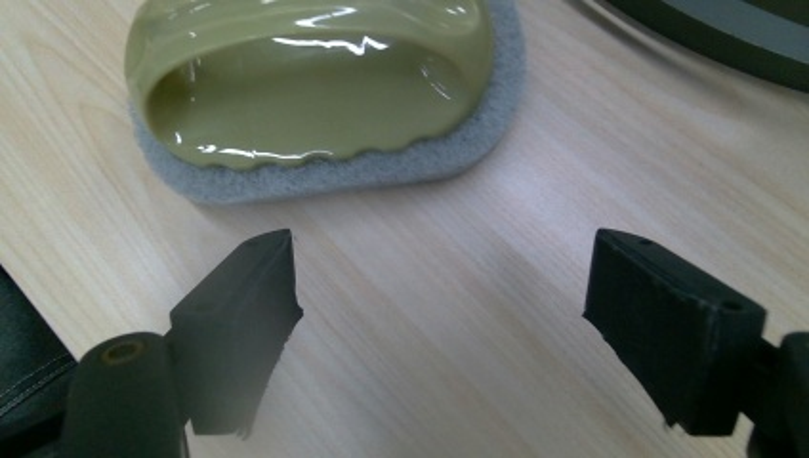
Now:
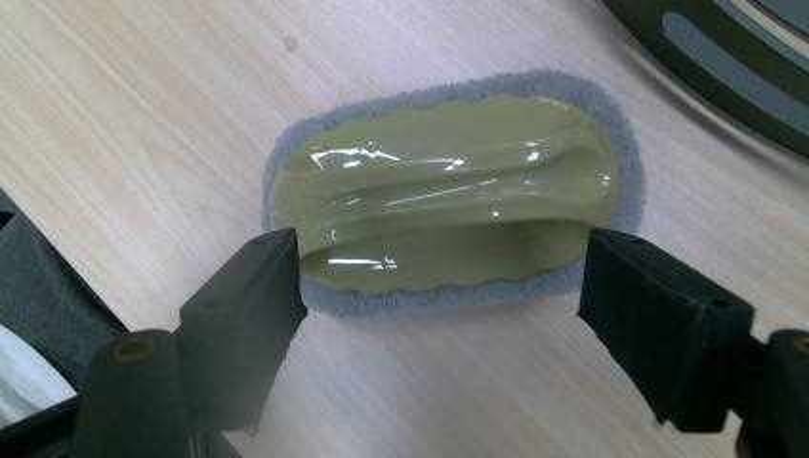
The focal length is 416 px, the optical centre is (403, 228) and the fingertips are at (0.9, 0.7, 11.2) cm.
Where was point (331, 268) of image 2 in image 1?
[190, 135]
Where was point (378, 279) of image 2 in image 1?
[243, 149]
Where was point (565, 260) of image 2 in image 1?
[443, 127]
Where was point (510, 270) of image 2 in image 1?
[384, 137]
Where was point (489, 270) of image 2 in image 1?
[361, 137]
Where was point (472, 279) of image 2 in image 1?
[343, 149]
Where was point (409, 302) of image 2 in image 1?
[278, 181]
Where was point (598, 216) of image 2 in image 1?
[467, 65]
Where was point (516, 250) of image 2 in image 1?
[388, 113]
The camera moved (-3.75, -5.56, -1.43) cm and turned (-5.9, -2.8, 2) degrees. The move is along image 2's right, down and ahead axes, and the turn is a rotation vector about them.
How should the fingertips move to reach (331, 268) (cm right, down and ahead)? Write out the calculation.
In image 1: (190, 135)
Lens distortion: small
With the camera's turn undone = (190, 135) rotated by (5.9, 2.8, -2) degrees = (206, 99)
Shift in y = 99 − 268 = -169 px
Pixels from centre = 99 − 228 = -129 px
Depth = (focal length × move down − pixels from centre × move ahead) / shift = (416 × (-5.56) − (-129) × (-1.43)) / (-169) = (-2312.96 − 184.47) / (-169) = -2497.43 / (-169) = 14.8 cm
Right of the camera = (x − centre x) × depth / focal length = (331 − 403) × 14.8 / 416 = -2.6 cm
Down from the camera = (y − centre y) × depth / focal length = (268 − 228) × 14.8 / 416 = 1.4 cm
From the fingertips = (right, down, depth) − fingertips = (-2.6, 1.4, 14.8) − (0.9, 0.7, 11.2) = (-3.5, 0.7, 3.6) cm
Is that point where the fingertips would close? no
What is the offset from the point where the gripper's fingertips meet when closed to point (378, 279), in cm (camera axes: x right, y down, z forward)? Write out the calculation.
In image 1: (243, 149)
Lens distortion: small
With the camera's turn undone = (243, 149) rotated by (5.9, 2.8, -2) degrees = (259, 111)
Shift in y = 111 − 279 = -168 px
Pixels from centre = 111 − 228 = -117 px
Depth = (focal length × move down − pixels from centre × move ahead) / shift = (416 × (-5.56) − (-117) × (-1.43)) / (-168) = (-2312.96 − 167.31) / (-168) = -2480.27 / (-168) = 14.8 cm
Right of the camera = (x − centre x) × depth / focal length = (378 − 403) × 14.8 / 416 = -0.9 cm
Down from the camera = (y − centre y) × depth / focal length = (279 − 228) × 14.8 / 416 = 1.8 cm
From the fingertips = (right, down, depth) − fingertips = (-0.9, 1.8, 14.8) − (0.9, 0.7, 11.2) = (-1.8, 1.1, 3.6) cm
Is that point where the fingertips would close? no
